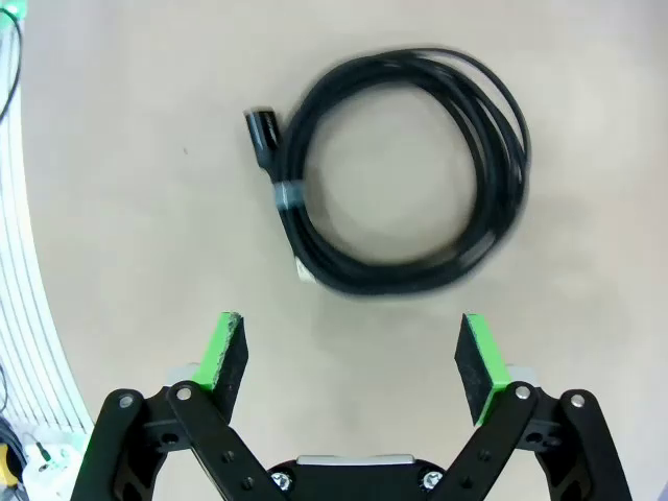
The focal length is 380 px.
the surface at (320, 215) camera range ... 207 mm.
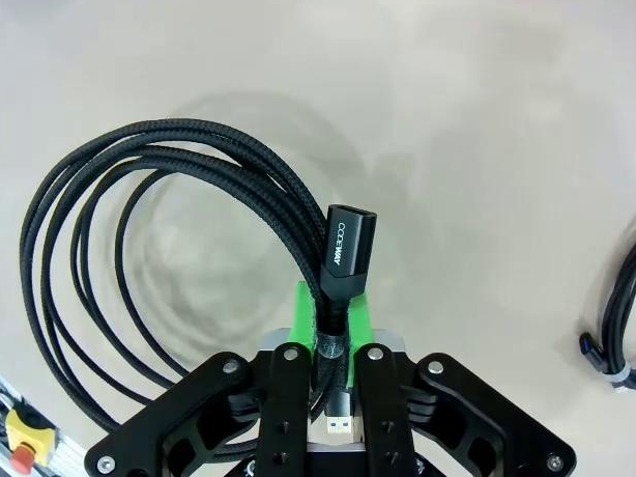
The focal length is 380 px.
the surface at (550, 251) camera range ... 191 mm.
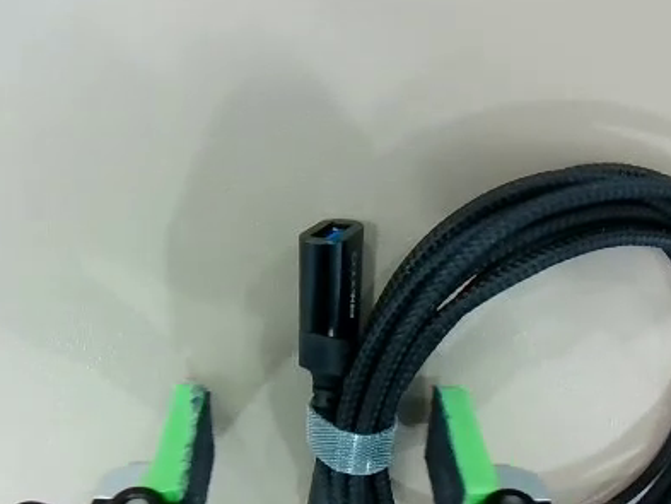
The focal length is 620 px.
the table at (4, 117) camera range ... 124 mm.
